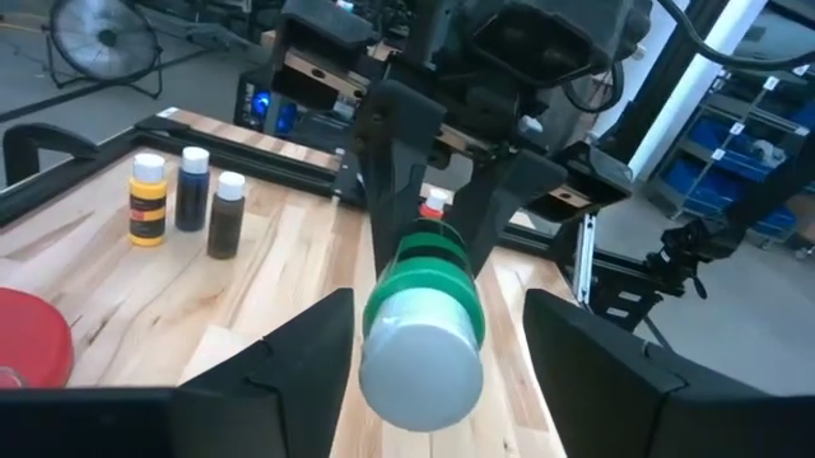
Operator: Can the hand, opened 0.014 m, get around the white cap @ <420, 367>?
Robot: no
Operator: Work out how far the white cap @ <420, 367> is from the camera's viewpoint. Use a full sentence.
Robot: As far as I can tell, the white cap @ <420, 367> is 0.084 m from the camera.
